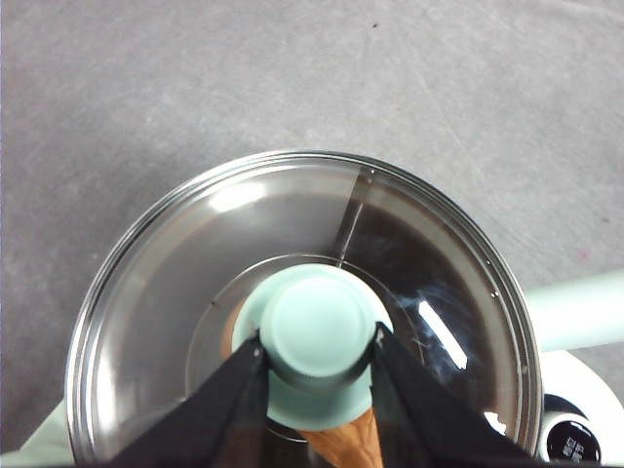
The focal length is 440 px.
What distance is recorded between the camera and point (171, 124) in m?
0.348

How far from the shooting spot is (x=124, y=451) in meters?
0.070

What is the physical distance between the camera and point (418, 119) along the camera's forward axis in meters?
0.364

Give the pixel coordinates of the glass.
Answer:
[196,293]

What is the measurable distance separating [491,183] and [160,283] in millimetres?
268

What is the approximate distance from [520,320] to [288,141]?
23.6cm

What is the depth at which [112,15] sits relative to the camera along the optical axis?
0.385 meters

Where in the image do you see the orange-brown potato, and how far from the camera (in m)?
[341, 448], 0.149 m

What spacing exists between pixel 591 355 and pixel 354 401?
25.2 cm

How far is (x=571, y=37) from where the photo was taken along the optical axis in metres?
0.406

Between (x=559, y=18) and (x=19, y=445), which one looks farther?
(x=559, y=18)

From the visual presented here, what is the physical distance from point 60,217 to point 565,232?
0.368m

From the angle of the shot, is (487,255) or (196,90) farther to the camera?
(196,90)

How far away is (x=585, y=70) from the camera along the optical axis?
392 mm

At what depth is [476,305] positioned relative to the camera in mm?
174

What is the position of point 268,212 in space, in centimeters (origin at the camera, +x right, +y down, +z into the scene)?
(-2.2, -1.0, 19.0)

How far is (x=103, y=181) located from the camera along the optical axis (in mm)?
328

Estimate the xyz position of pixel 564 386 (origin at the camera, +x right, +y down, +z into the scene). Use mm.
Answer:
(129, 80, 235)
